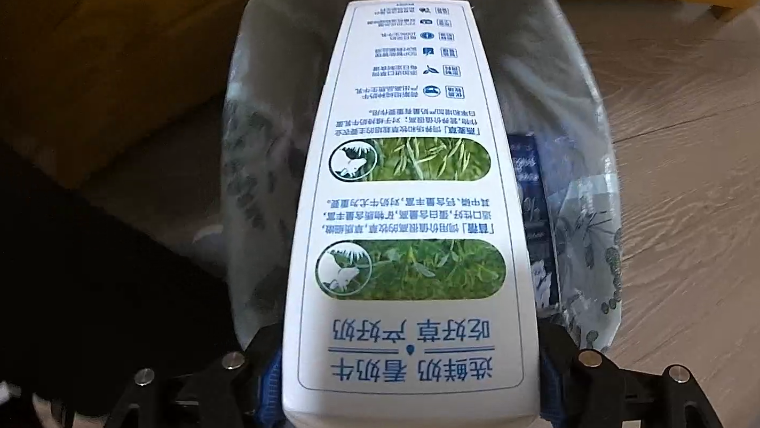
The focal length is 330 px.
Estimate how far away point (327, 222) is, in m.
0.10
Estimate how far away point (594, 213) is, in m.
0.18
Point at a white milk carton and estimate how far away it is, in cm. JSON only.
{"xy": [410, 365], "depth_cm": 7.9}
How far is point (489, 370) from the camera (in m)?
0.08
